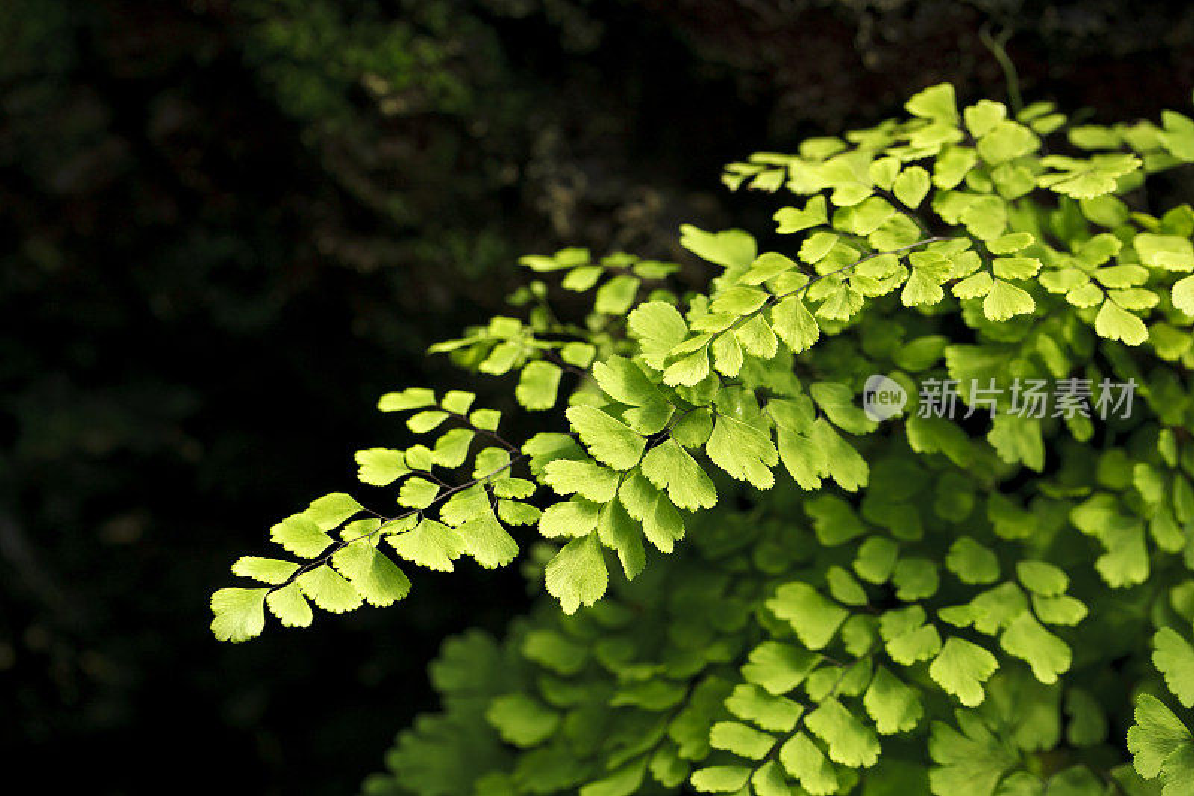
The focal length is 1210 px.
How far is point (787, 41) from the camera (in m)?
0.302
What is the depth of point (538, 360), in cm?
23.8
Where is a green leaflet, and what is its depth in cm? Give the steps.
Pixel: (808, 613)
Opposite edges: (776, 590), (836, 632)
Apparent span = √((836 - 776)² + (632 - 590)²) = 73 px
True span ≈ 1.4 cm
Distance from the camera = focal length · true span / apparent span = 1210 · 1.4 / 73 = 23.2 cm
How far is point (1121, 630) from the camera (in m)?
0.248
